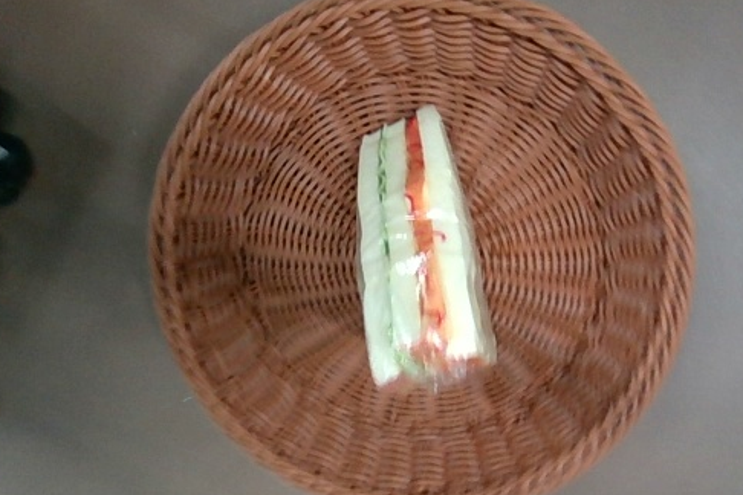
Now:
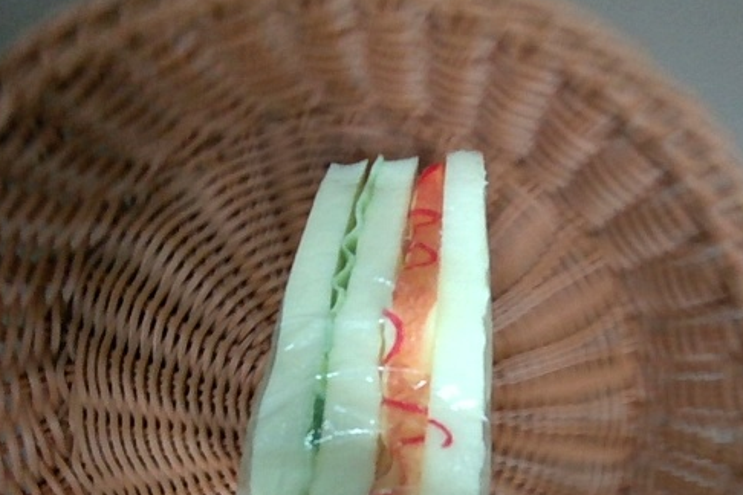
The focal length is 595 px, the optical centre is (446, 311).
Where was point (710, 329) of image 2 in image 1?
[605, 138]
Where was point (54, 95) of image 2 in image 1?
[214, 123]
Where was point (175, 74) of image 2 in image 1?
[266, 92]
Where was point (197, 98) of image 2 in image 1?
[280, 101]
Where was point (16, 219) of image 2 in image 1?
[209, 198]
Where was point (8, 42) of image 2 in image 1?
[166, 107]
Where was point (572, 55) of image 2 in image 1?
[472, 8]
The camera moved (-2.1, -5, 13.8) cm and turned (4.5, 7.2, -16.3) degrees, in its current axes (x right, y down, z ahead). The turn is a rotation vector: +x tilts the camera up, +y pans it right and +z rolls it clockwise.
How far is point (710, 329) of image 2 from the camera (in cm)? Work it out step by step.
In image 1: (605, 138)
Lens distortion: small
With the camera's turn undone = (605, 138) rotated by (-4.5, -7.2, 16.3) degrees = (560, 230)
Parallax in x = 560 - 710 = -150 px
Pixels from centre = 560 - 446 = 114 px
Depth = (focal length * move right - pixels from centre * move ahead) / parallax = (595 * (-2.1) - 114 * 13.8) / (-150) = (-1249.5 - 1573.2) / (-150) = -2822.7 / (-150) = 18.8 cm
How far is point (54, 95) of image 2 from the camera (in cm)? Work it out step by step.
In image 1: (214, 123)
Lens distortion: small
With the camera's turn undone = (214, 123) rotated by (-4.5, -7.2, 16.3) degrees = (190, 95)
Parallax in x = 190 - 54 = 136 px
Pixels from centre = 190 - 446 = -256 px
Depth = (focal length * move right - pixels from centre * move ahead) / parallax = (595 * (-2.1) - (-256) * 13.8) / 136 = (-1249.5 - (-3532.8)) / 136 = 2283.3 / 136 = 16.8 cm
